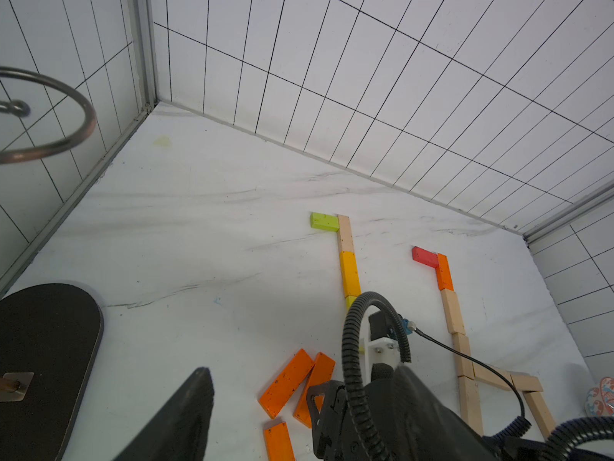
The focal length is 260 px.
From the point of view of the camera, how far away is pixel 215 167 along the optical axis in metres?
0.534

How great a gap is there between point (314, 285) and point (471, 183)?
1.838ft

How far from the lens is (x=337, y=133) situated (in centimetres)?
65.4

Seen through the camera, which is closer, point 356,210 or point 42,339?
point 42,339

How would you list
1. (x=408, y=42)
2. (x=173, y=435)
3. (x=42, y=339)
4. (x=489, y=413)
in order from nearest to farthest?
(x=173, y=435) → (x=42, y=339) → (x=489, y=413) → (x=408, y=42)

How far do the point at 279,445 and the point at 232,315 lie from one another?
0.167m

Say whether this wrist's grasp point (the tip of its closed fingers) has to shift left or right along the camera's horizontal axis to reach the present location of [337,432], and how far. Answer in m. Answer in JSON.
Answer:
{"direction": "right", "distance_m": 0.032}

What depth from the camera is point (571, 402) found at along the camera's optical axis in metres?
0.554

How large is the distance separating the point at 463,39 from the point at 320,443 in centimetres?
65.4

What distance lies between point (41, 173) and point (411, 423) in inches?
20.75

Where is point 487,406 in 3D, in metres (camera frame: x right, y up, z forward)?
(0.320, -0.294, 0.476)

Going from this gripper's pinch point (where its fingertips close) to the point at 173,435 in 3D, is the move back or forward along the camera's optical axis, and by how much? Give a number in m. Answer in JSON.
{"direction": "back", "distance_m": 0.029}

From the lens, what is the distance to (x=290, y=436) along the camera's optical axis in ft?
1.116

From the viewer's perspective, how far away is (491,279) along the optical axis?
2.211 ft

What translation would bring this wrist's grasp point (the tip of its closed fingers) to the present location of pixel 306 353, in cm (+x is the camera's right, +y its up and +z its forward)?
(0.2, -12.3, 29.7)

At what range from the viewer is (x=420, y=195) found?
77.9cm

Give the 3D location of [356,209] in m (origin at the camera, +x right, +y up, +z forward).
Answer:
(0.116, 0.046, 0.624)

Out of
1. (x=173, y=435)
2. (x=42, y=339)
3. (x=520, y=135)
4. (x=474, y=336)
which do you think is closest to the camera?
(x=173, y=435)

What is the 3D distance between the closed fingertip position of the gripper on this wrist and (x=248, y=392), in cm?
30.7

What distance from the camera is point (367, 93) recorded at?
1.917 ft

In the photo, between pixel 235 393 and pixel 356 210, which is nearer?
pixel 235 393

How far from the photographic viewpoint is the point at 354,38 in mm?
509

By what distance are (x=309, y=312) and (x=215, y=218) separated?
232 millimetres

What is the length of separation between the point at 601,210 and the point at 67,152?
4.062 ft

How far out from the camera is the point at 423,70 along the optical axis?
1.791ft

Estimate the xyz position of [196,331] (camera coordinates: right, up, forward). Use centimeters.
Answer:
(-15.8, -13.5, 36.3)
